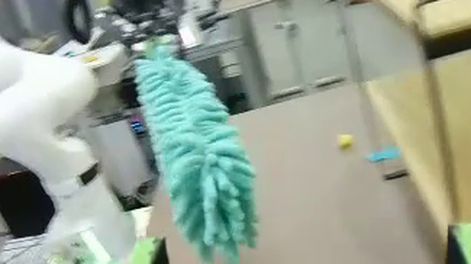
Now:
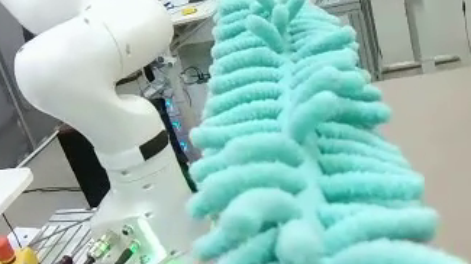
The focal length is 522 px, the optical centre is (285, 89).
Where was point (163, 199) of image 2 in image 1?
[101, 214]
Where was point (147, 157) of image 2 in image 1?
[85, 183]
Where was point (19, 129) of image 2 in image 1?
out of view
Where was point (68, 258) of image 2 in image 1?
out of view
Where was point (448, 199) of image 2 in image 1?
[305, 186]
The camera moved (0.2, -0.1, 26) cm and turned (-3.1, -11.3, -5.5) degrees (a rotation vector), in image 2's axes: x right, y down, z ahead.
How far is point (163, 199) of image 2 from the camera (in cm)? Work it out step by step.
Same point in image 1: (101, 214)
Lens distortion: too large to triangulate
Depth ≈ 76.1 cm
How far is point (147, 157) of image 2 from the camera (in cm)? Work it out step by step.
Same point in image 1: (85, 183)
Lens distortion: too large to triangulate
Depth ≈ 73.9 cm
